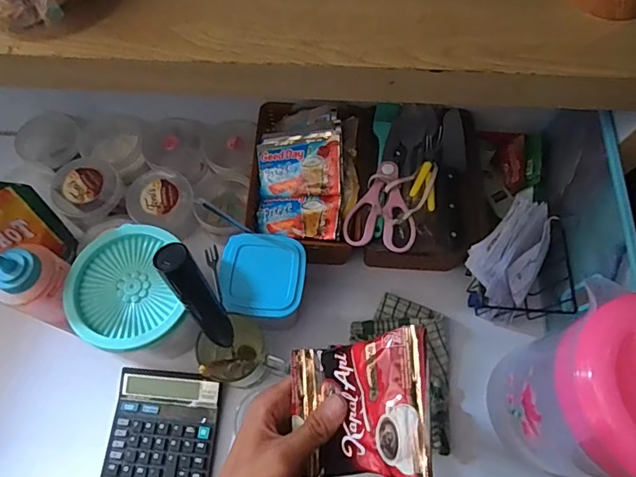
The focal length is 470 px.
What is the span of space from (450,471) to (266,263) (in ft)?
1.11

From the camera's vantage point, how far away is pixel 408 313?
2.094 feet

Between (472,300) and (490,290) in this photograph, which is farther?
(472,300)

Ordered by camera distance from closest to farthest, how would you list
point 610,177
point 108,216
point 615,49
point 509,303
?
point 615,49, point 610,177, point 509,303, point 108,216

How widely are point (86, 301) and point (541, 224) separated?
0.52 m

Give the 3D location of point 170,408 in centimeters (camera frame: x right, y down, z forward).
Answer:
(-18.4, 21.0, 58.8)

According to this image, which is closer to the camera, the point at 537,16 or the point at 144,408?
the point at 537,16

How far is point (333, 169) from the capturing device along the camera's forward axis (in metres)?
0.59

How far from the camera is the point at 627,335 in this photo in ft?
1.25

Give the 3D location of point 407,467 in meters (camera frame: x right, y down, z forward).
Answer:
(0.052, 0.133, 0.280)

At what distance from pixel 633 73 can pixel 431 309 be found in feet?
1.19

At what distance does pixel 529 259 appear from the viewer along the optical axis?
21.39 inches

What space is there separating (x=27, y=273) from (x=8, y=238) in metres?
0.10

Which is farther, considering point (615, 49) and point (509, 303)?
point (509, 303)

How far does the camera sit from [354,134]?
63.9 centimetres

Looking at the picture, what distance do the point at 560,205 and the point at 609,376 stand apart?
304 millimetres

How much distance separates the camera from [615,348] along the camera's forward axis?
37.8cm

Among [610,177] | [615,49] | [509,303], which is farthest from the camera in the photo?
[509,303]

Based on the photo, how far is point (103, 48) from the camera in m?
0.44

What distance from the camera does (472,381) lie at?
2.018 feet

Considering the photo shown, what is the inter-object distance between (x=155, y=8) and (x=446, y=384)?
1.811ft

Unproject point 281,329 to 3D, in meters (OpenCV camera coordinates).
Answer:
(-0.050, 0.123, 0.637)

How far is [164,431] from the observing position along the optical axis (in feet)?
1.90
